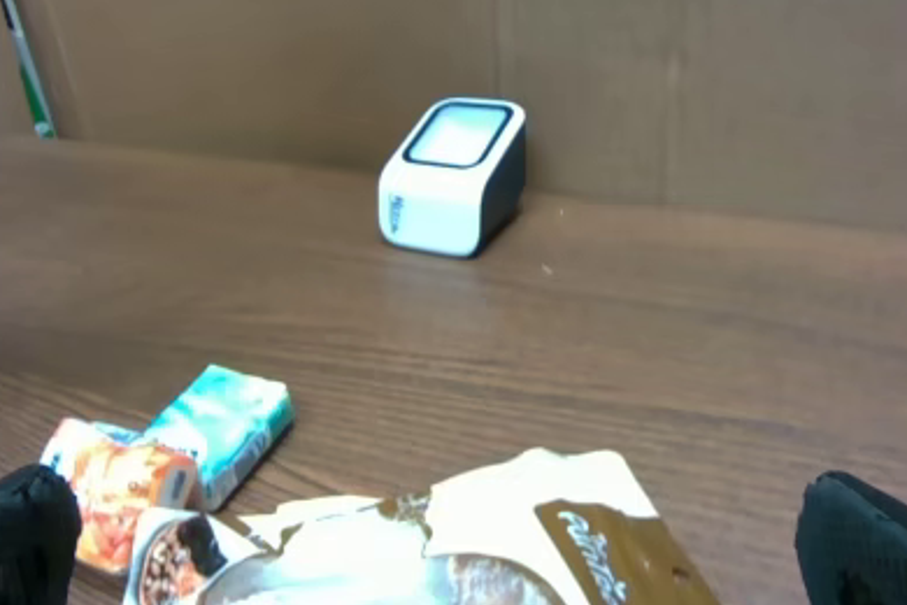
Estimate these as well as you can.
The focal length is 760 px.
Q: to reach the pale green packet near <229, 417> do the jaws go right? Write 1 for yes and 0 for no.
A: 0
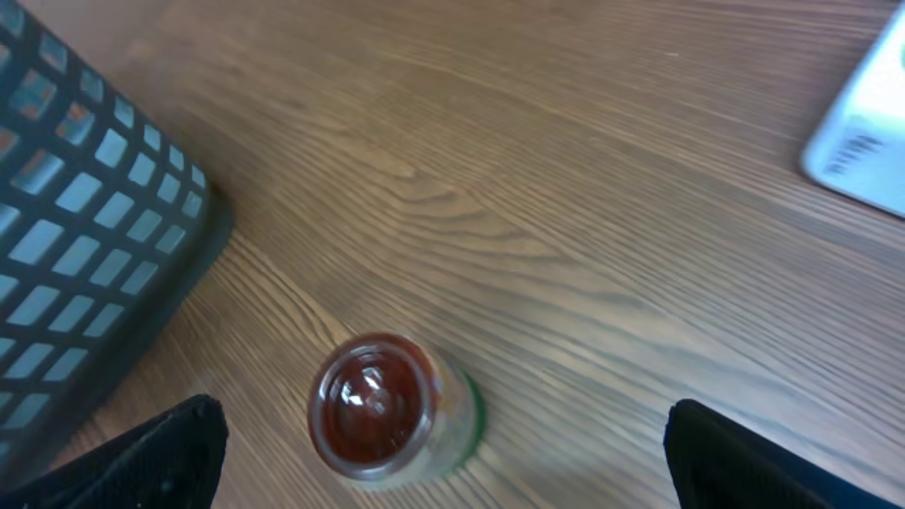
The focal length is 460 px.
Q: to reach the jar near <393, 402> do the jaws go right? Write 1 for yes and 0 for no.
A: 0
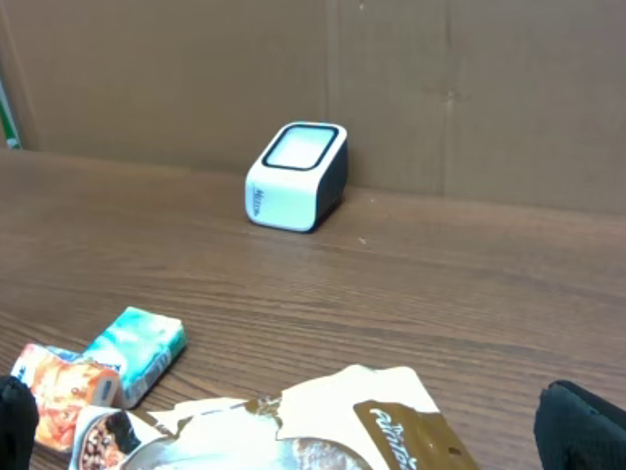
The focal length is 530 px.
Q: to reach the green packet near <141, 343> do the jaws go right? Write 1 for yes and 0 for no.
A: 0
